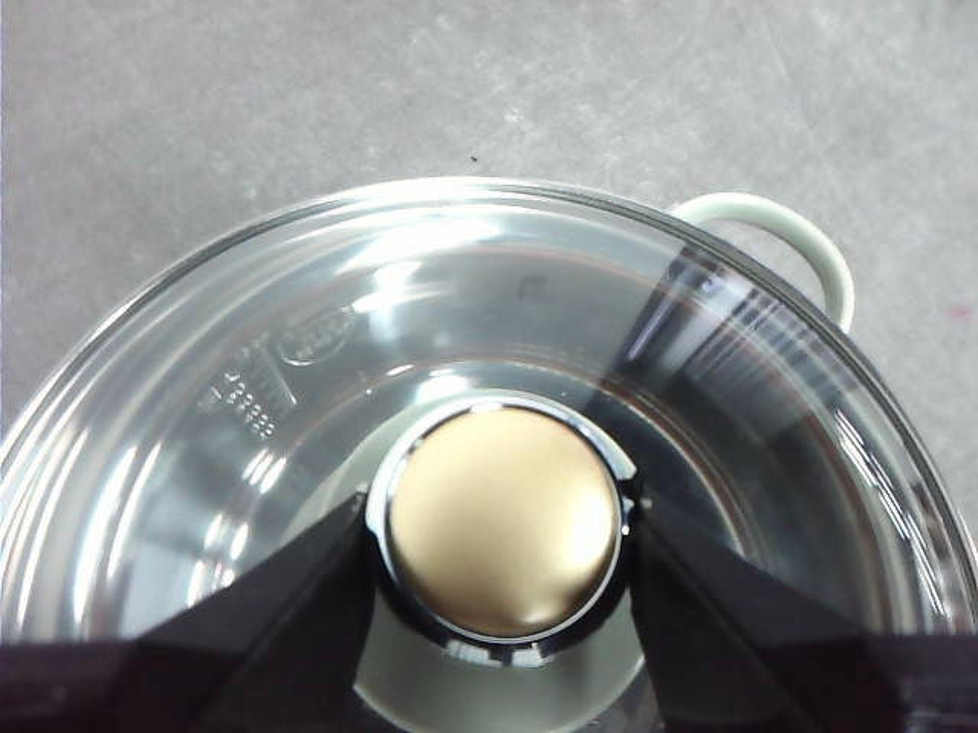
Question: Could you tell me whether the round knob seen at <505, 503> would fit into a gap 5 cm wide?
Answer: Yes.

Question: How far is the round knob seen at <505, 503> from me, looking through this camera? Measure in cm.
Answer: 10.6 cm.

